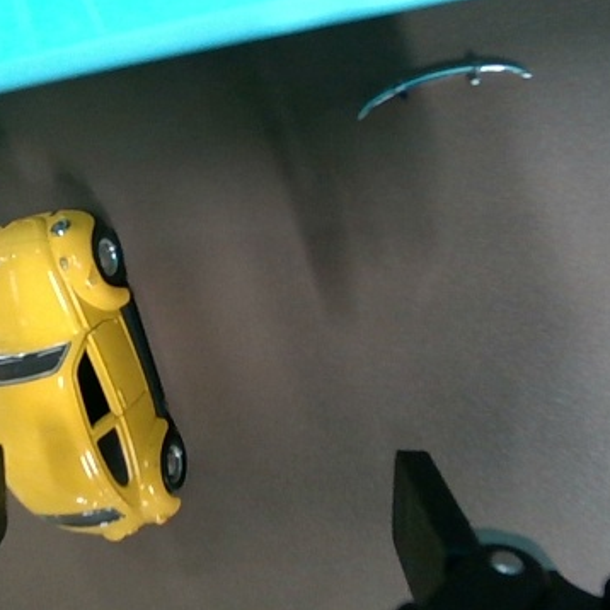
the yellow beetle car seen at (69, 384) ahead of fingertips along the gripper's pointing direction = 2 cm
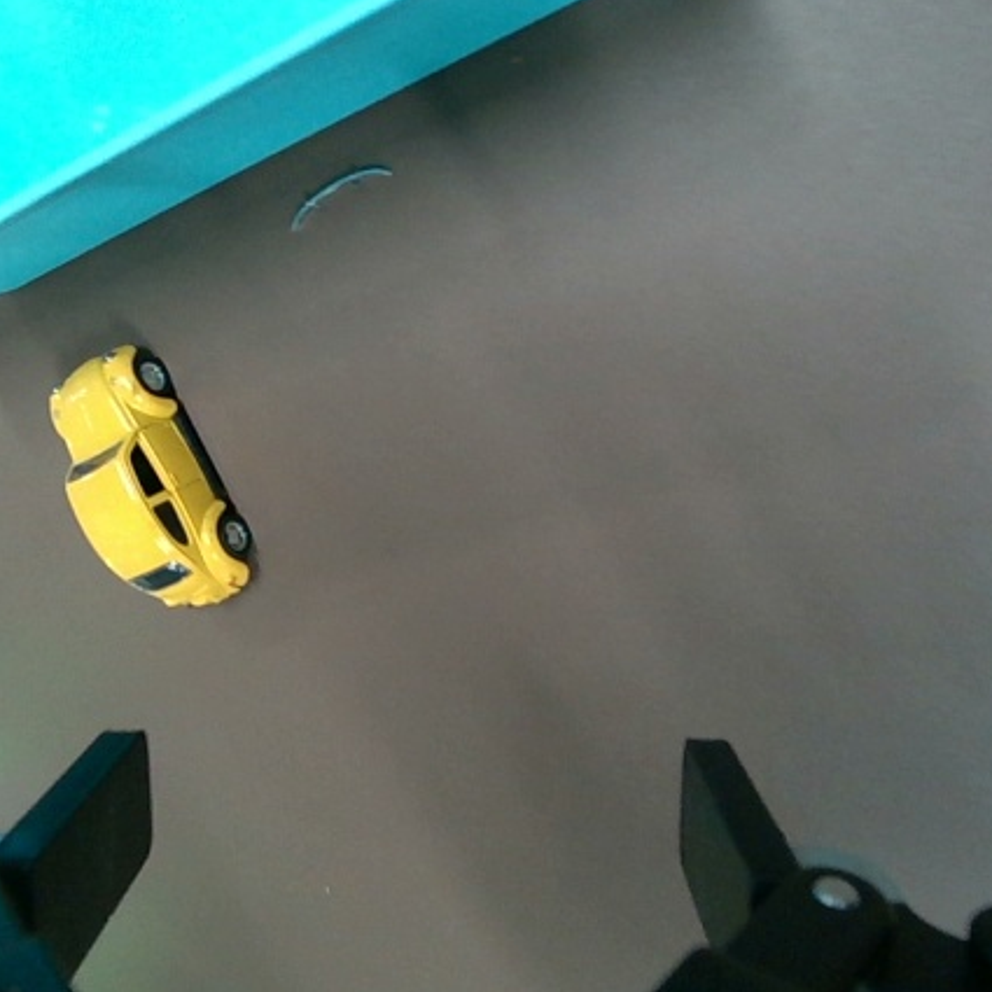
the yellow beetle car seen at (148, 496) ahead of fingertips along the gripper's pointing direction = 17 cm
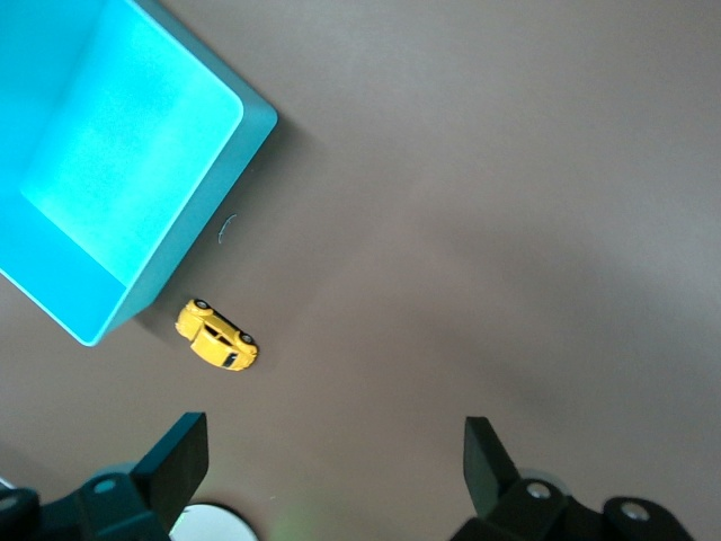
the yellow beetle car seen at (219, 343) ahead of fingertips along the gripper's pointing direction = 35 cm
